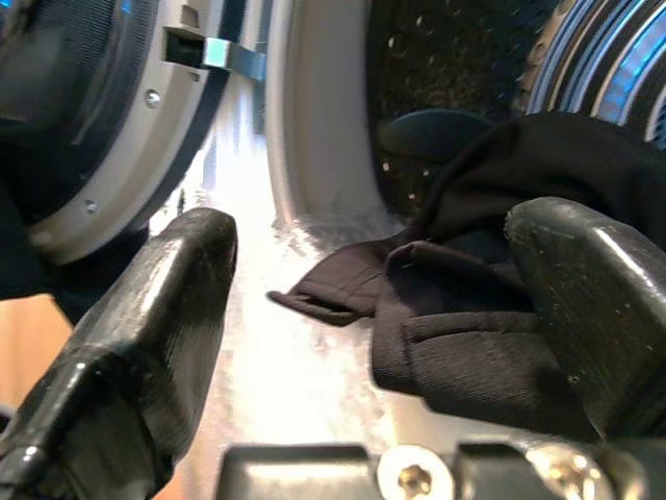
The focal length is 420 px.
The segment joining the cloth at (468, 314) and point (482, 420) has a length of 3 cm.
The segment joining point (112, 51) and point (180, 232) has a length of 22 cm.
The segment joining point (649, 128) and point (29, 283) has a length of 67 cm.
